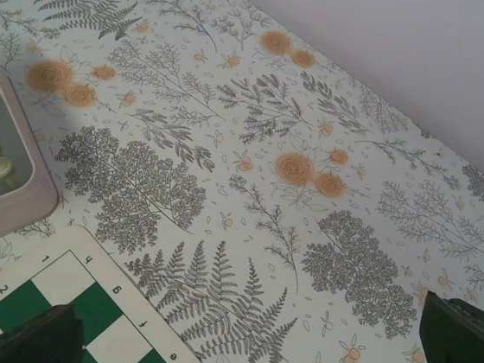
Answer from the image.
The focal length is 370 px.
Q: What lateral offset separates the board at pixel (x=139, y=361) from the gripper's fingertips in centimetres? A rough figure will do. Number only. Count right as positive.
A: -10
Q: Distance from the end of the fingers to the floral cloth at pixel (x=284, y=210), please. [centimetres] A rough figure will do. Number only.
A: 28
Q: Give the along-axis distance from the fingertip plane to the board. [centimetres] A rough figure will do. Number only.
A: 13
